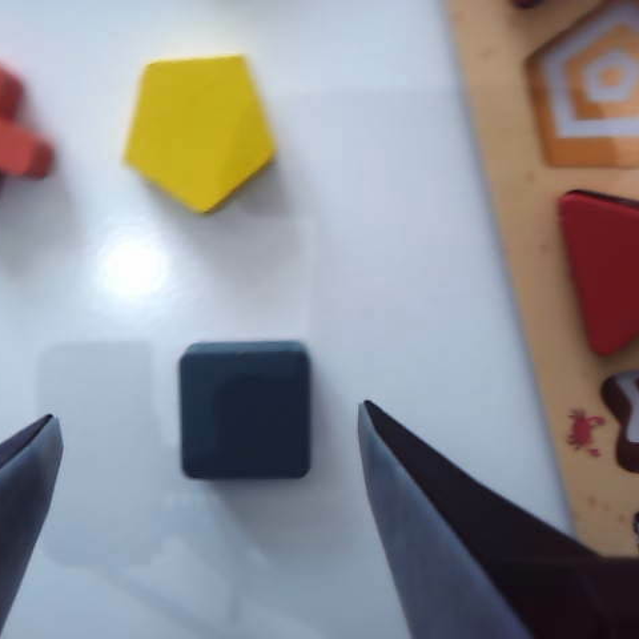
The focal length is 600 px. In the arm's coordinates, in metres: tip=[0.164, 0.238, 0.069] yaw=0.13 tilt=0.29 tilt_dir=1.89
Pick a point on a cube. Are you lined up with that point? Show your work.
Cube: pixel (242, 389)
Spot straight below the gripper: (211, 408)
Offset right in the image ≈ 0.008 m
Offset up in the image ≈ 0.006 m
Image right, in the arm's axes = (cos(yaw), sin(yaw)) = (cos(0.13), sin(0.13)) = (0.992, 0.130)
Image up, in the arm's axes = (-sin(yaw), cos(yaw)) = (-0.130, 0.992)
Move = offset right × image right + offset up × image up = 0.008 × (0.992, 0.130) + 0.006 × (-0.130, 0.992) = (0.007, 0.007) m
Goal = tip + move = (0.164, 0.238) + (0.007, 0.007) = (0.171, 0.245) m
Distance to move = √(0.007² + 0.007²) = 0.010 m
Lined up (within 0.02 m)? 0.010 < 0.02, so yes
